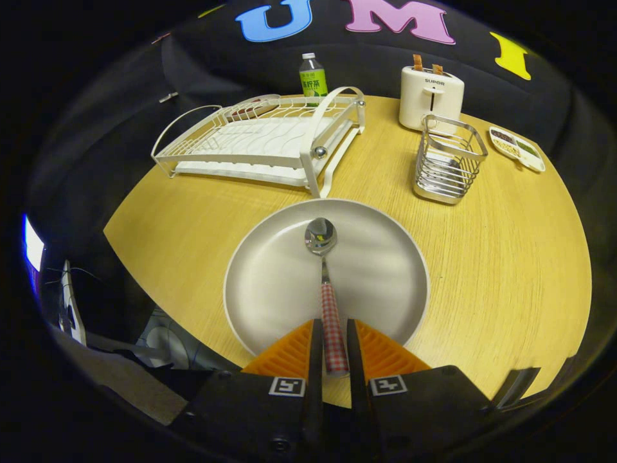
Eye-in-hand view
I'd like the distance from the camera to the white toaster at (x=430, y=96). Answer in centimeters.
I'd estimate 24.6 centimeters.

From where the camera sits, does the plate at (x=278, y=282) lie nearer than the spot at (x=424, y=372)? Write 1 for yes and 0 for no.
0

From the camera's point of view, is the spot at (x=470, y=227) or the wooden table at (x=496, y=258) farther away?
The spot at (x=470, y=227), it's more distant.

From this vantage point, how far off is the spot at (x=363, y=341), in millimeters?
105 millimeters or so.

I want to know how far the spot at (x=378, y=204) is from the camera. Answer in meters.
Around 0.249 meters.

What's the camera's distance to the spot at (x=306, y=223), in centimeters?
About 23.8 centimeters from the camera.

